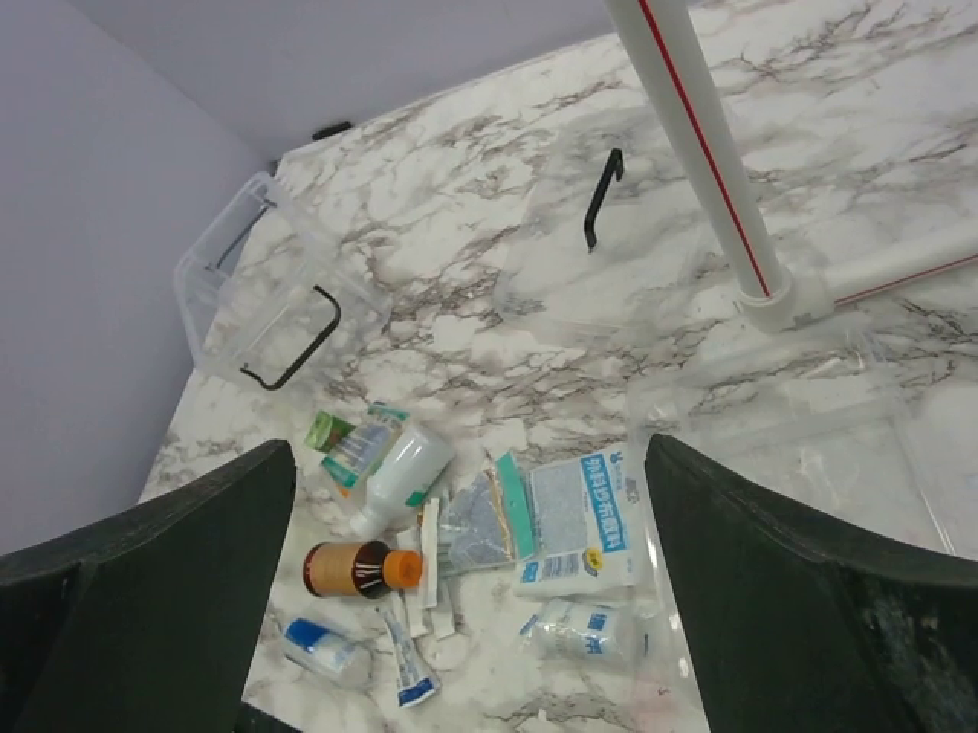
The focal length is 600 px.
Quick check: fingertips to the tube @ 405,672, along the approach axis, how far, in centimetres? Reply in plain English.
The forward offset of the tube @ 405,672 from the gripper's fingertips along the approach axis is 3.2 cm.

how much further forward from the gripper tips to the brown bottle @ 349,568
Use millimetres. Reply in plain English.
Measured along the approach axis, the fingertips are short of the brown bottle @ 349,568 by 101 mm.

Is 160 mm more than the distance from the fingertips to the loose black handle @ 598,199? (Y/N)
N.

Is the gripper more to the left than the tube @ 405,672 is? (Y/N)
N.

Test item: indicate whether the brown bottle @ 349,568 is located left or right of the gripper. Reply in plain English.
Relative to the gripper, the brown bottle @ 349,568 is on the left.

